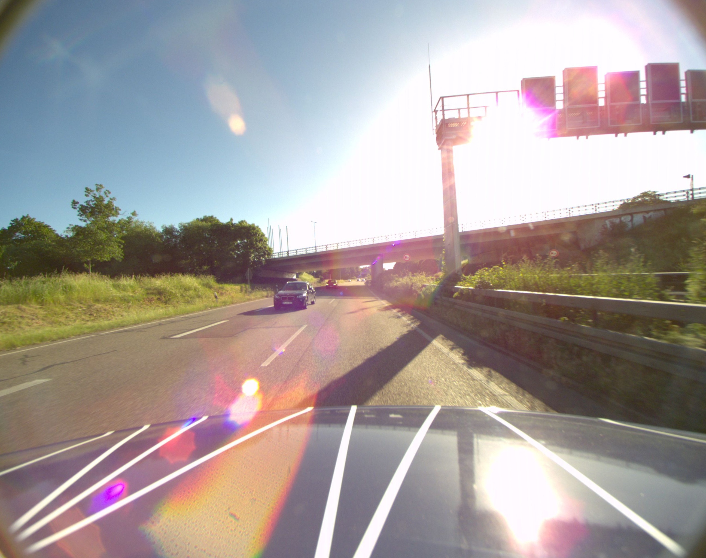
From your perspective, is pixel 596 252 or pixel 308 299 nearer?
pixel 308 299

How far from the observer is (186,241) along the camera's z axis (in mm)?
41999

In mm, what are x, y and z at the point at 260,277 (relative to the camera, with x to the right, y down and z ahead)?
(-18872, -937, 50012)

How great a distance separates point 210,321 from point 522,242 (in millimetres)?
47286

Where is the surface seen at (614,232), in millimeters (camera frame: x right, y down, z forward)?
(26674, -5090, 25417)

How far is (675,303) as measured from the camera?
4.39m

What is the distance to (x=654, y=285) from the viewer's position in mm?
4263

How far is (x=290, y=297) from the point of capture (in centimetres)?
1296

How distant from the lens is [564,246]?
3266 cm

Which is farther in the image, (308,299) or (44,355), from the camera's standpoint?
(308,299)

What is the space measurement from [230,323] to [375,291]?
19798 millimetres

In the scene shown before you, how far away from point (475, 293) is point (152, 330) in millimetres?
11563

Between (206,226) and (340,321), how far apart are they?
46223 millimetres

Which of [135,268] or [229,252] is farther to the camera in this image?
[229,252]

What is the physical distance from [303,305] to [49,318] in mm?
10967

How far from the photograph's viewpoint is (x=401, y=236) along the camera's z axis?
124ft

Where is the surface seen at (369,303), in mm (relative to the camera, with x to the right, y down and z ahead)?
(977, 1409, 15992)

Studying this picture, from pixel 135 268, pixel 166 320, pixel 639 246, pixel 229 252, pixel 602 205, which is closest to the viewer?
pixel 166 320

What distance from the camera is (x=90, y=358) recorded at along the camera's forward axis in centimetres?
591

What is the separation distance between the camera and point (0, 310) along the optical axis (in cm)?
1020

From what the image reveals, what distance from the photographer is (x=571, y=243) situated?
3148 cm

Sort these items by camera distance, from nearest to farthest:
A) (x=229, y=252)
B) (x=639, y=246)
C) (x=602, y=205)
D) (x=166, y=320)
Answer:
(x=166, y=320), (x=639, y=246), (x=602, y=205), (x=229, y=252)

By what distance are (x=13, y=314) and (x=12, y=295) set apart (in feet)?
10.9
